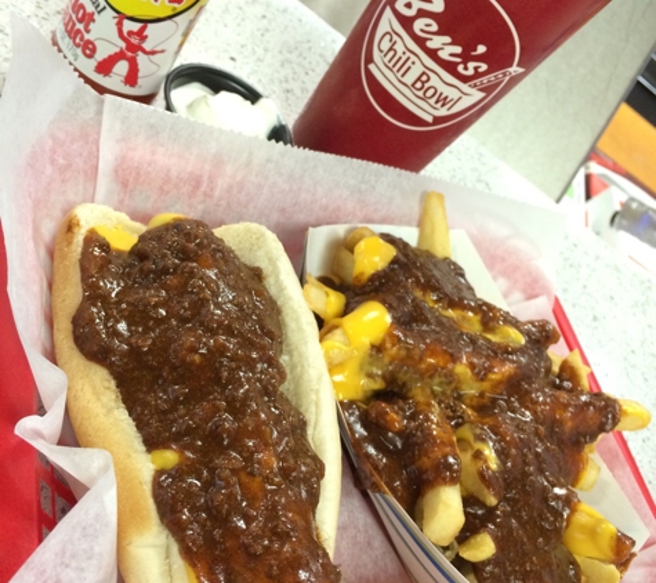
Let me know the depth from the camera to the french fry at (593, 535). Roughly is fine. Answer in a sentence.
Measured from the camera, the french fry at (593, 535) is 40 centimetres away.
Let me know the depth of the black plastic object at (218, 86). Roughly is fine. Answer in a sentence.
Measured from the camera, the black plastic object at (218, 86) is 47 centimetres away.
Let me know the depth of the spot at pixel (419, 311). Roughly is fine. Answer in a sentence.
Measured from the camera, the spot at pixel (419, 311) is 42 centimetres away.
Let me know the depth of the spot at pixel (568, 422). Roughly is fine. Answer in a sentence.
Measured from the camera, the spot at pixel (568, 422) is 43 centimetres away.
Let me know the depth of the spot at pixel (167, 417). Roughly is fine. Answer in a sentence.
Measured from the camera, the spot at pixel (167, 417) is 35 centimetres away.
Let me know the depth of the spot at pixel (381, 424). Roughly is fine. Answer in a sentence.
Measured from the camera, the spot at pixel (381, 424) is 39 centimetres away.
